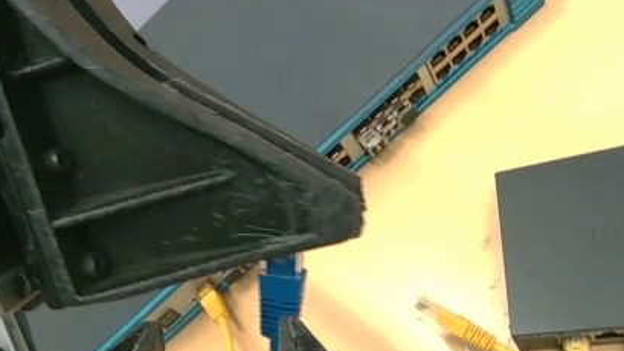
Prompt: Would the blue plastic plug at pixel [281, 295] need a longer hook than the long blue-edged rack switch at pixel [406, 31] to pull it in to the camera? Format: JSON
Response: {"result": "no"}

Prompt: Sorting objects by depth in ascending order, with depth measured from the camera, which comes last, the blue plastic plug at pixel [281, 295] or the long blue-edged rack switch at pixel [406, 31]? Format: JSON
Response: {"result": "the long blue-edged rack switch"}

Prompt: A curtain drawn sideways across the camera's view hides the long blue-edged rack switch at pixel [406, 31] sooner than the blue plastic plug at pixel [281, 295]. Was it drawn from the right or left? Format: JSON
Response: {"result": "right"}

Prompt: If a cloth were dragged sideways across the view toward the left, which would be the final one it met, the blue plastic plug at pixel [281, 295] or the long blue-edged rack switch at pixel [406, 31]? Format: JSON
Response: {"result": "the blue plastic plug"}

